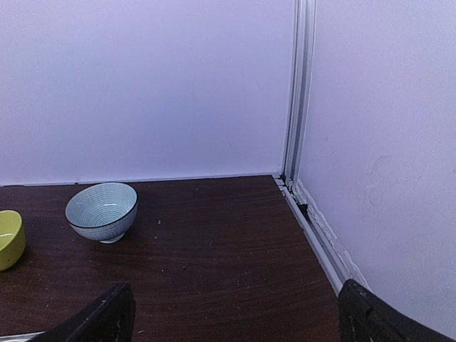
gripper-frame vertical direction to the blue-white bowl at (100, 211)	Down.
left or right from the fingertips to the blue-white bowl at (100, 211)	Left.
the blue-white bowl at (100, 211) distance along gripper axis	218 millimetres.
